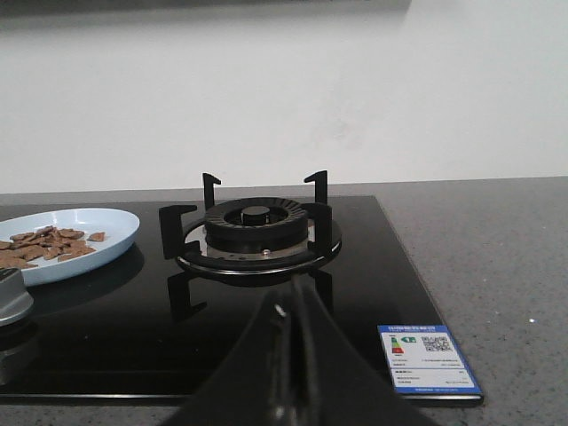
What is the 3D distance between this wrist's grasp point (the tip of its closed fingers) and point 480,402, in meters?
0.17

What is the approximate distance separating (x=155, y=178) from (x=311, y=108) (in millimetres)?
291

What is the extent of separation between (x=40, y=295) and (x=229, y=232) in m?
0.17

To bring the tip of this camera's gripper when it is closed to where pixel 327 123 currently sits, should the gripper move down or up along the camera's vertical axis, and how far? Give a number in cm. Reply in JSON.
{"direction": "up", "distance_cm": 16.0}

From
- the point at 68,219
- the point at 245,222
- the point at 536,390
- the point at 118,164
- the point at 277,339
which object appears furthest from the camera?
the point at 118,164

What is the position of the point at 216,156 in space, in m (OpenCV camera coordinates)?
(-0.110, -0.078, 0.738)

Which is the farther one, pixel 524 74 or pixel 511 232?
pixel 524 74

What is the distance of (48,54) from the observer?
2.287ft

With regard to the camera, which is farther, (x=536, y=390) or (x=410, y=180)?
(x=410, y=180)

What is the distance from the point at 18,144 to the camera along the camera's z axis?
2.449 ft

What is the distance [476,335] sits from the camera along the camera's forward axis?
0.30 m

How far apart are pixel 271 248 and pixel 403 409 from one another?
356 mm

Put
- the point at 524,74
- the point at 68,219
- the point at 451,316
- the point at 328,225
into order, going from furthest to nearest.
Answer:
the point at 524,74 > the point at 68,219 > the point at 328,225 > the point at 451,316

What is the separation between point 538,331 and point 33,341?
0.35 m

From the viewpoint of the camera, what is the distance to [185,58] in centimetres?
68.9

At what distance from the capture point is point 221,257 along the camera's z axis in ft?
1.35

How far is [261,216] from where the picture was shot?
1.484 feet

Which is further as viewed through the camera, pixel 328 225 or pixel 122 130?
pixel 122 130

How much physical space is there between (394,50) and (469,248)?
14.17 inches

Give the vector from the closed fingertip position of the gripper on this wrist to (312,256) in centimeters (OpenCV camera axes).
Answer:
(2.7, 1.9, 29.1)

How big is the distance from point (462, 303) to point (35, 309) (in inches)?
13.15

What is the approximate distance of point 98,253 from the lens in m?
0.40

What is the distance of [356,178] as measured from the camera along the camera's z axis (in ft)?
2.42

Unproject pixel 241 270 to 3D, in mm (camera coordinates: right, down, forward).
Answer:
(-35, 60, 390)

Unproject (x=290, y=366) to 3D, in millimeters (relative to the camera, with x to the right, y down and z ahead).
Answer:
(2, 37, 101)

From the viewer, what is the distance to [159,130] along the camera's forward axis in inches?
28.65

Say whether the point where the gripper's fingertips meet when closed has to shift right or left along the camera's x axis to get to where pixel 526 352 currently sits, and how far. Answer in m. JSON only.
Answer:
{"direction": "right", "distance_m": 0.152}
